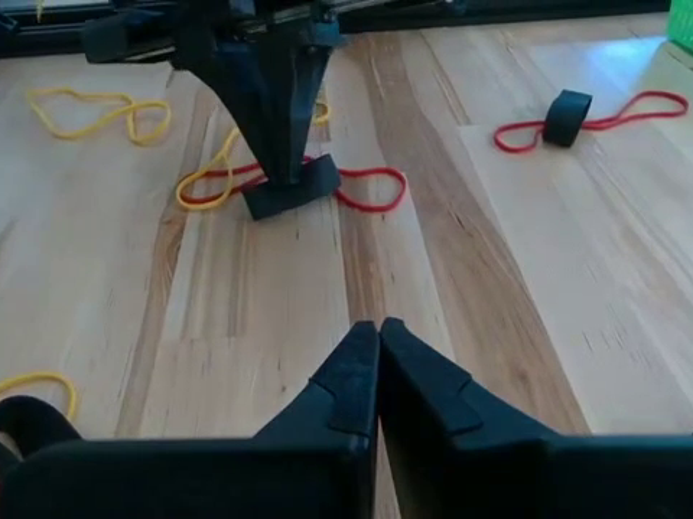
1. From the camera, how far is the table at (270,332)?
21.5 cm
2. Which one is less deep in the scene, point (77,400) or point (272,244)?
Point (77,400)
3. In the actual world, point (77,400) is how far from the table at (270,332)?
8.5 cm
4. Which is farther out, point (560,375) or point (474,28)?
Point (474,28)
